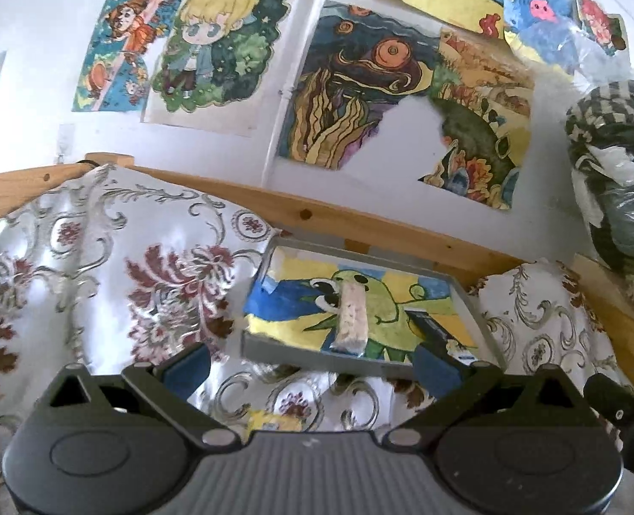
[request] Please tell me the depth of point (x=550, y=101) as seen from the camera. In millimetres, please. Answer in JSON.
[reply] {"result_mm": 551}
[request] I'd like the distance from the camera to point (x=361, y=365). In millimetres, please. Answer in JSON.
[reply] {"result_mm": 342}
[request] What's the extra depth of point (x=394, y=181) beyond point (x=116, y=295)? In millimetres, please. Answer in JSON.
[reply] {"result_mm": 335}
[request] Where along the depth axis is point (x=375, y=83), counting from the camera? In millimetres, please. Answer in JSON.
[reply] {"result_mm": 564}
[request] Tell me the distance from the camera to point (x=533, y=213). In millimetres, please. Answer in JSON.
[reply] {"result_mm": 633}
[request] Distance of point (x=463, y=146) relative to point (x=394, y=181)? In millimetres, please. Answer in JSON.
[reply] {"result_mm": 179}
[request] For this image, determine the depth of point (x=463, y=146). In millimetres, please. Answer in JSON.
[reply] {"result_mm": 597}
